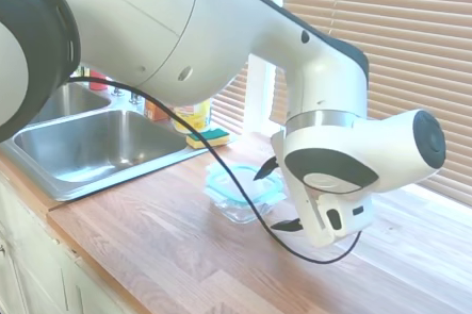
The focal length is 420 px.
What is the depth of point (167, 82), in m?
0.319
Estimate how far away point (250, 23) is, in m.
0.353
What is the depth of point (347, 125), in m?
0.458
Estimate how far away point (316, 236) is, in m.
0.644
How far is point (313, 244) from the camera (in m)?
0.654
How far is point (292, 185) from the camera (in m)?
0.668
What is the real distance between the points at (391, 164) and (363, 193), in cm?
8.7
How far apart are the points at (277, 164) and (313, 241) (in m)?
0.137
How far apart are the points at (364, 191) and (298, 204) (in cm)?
13.9
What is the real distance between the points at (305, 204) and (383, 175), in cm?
18.0
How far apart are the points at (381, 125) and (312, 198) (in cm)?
20.1
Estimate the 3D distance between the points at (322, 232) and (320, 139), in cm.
22.2
